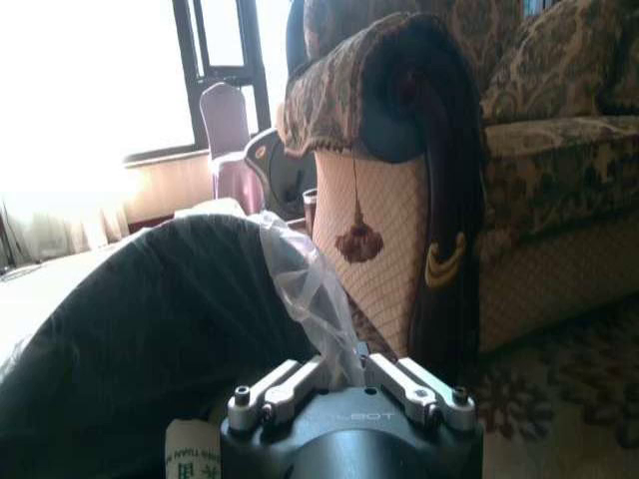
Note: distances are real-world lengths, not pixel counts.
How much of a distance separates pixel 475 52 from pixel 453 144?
0.816 metres

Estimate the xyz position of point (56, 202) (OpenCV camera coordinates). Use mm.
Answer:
(-2172, -276, 2635)

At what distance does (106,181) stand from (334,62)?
2734 millimetres

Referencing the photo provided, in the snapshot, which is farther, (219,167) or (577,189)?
(219,167)

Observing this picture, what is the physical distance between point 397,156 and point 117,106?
119.43 inches

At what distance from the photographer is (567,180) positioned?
75.3cm

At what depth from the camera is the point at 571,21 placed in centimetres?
102.4

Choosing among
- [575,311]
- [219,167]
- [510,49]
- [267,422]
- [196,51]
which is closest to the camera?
[267,422]

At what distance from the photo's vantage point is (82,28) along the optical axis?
2.652 meters

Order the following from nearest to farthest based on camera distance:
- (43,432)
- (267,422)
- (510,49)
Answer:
(267,422) → (43,432) → (510,49)

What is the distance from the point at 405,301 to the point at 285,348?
2.078ft

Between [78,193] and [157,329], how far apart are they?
10.236 ft

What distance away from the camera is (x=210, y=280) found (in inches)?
8.16

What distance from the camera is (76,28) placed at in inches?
101.66

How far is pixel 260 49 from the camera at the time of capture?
3040 mm

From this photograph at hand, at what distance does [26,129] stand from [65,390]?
128.59 inches

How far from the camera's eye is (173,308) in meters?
0.200

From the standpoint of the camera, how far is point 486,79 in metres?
1.314

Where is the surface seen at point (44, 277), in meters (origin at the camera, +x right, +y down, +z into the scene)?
(-1.911, 0.159, 2.220)

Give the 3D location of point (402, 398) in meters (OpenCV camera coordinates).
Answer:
(0.038, 0.054, 0.153)

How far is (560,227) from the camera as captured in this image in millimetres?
802

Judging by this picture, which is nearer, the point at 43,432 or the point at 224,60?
the point at 43,432

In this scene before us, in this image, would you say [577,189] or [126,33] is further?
[126,33]
